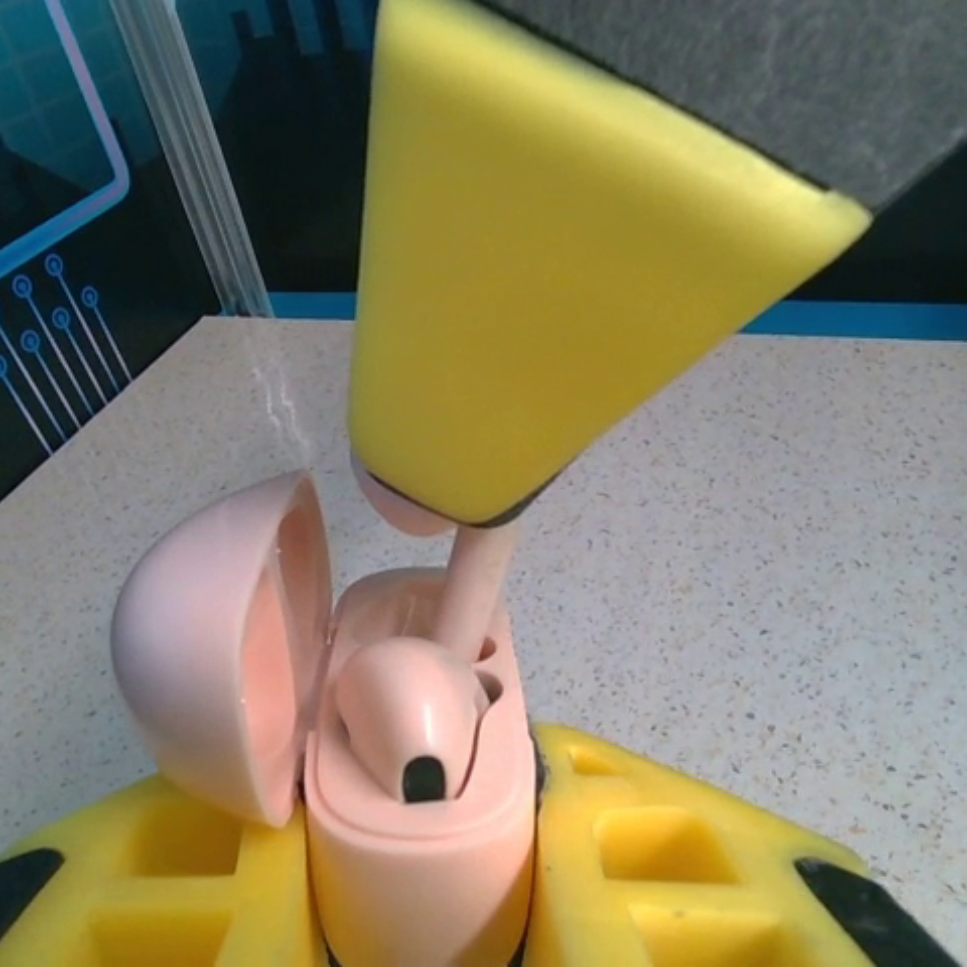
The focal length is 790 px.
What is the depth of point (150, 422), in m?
0.664
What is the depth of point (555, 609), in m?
0.428
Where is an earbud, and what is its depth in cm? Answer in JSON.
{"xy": [411, 700], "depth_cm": 6.9}
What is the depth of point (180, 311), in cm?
78.1
